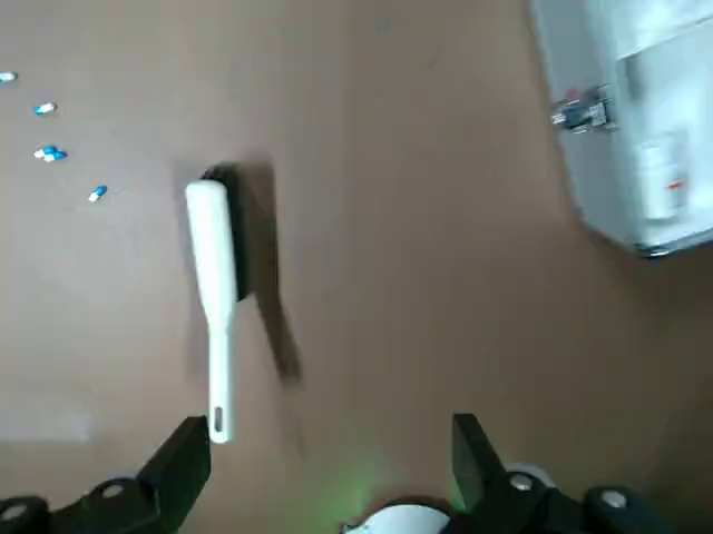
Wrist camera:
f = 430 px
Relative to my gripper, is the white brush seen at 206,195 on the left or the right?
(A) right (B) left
(B)

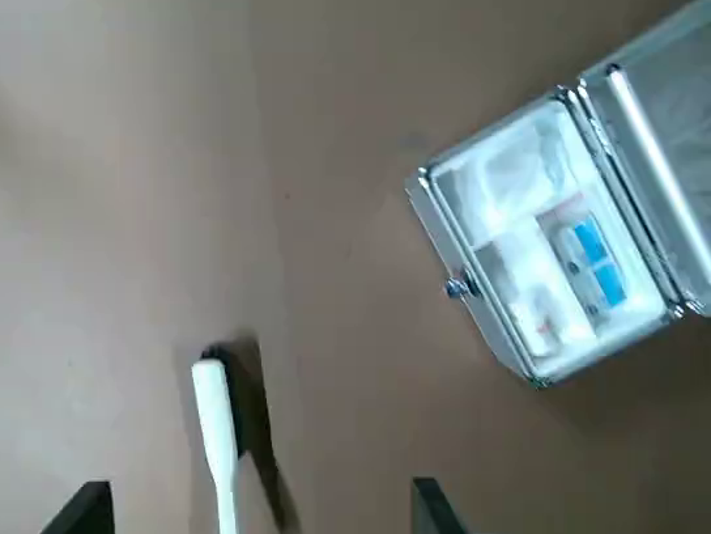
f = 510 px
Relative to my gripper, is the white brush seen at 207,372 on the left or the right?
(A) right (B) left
(B)

